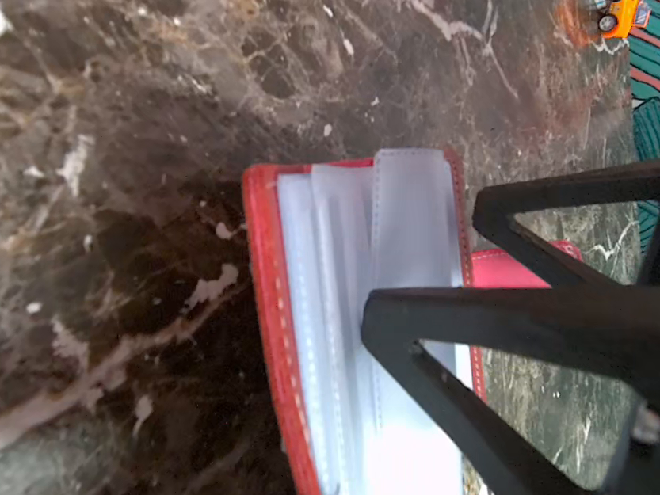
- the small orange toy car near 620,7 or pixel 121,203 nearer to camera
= pixel 121,203
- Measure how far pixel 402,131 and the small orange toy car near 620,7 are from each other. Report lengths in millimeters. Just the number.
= 355
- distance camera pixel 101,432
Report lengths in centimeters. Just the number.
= 10.1
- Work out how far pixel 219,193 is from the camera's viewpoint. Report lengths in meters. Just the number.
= 0.126
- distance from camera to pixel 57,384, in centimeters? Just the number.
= 9.5
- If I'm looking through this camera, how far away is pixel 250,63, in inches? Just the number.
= 5.3
